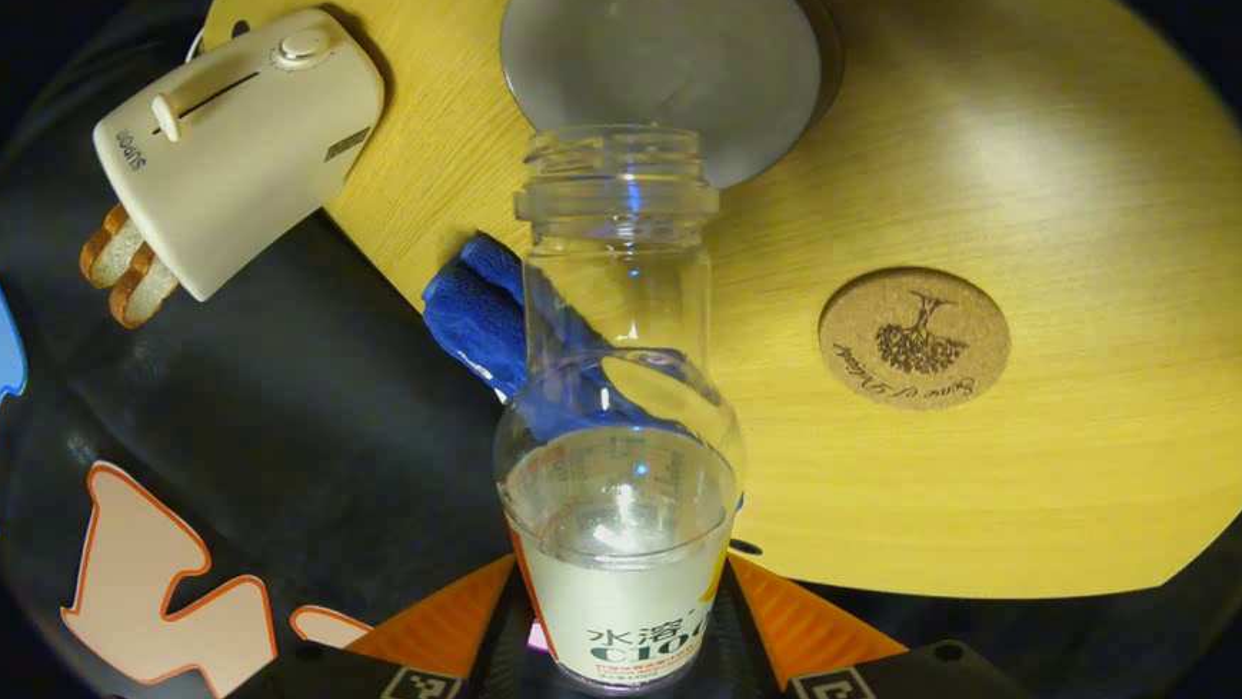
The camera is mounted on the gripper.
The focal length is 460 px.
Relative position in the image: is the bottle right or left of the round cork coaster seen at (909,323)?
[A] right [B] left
[B]
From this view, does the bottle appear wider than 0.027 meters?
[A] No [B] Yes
[B]
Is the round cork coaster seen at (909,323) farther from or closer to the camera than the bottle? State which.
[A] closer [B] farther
[B]
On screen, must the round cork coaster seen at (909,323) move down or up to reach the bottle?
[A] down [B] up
[A]
